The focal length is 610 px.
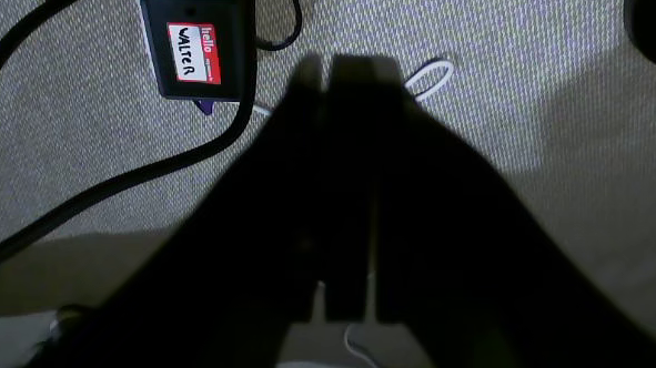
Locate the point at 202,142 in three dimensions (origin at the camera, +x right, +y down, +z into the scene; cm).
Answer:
(-17.4, -5.9, 86.1)

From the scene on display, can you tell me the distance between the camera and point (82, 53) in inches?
30.07

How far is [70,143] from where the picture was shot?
869mm

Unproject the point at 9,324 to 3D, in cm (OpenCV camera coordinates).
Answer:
(-60.7, 26.7, 120.6)

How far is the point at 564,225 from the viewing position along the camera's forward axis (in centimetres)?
97.7

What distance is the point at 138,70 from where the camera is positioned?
77.8cm

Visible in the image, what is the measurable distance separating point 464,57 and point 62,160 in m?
0.581

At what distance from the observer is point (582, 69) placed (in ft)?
2.501

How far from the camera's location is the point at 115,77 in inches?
31.00

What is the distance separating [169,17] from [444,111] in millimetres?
379

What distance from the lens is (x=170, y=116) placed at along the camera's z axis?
0.830 metres

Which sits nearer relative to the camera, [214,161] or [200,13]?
[200,13]

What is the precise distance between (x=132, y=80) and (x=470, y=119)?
1.471 feet

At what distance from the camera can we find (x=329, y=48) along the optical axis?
29.49 inches

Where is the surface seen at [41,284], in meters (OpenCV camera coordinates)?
(-0.502, 0.176, 1.107)

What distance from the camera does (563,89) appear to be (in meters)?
0.786

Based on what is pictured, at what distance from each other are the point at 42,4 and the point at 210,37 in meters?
0.198

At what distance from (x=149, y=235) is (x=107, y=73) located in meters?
0.314

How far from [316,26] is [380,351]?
771mm
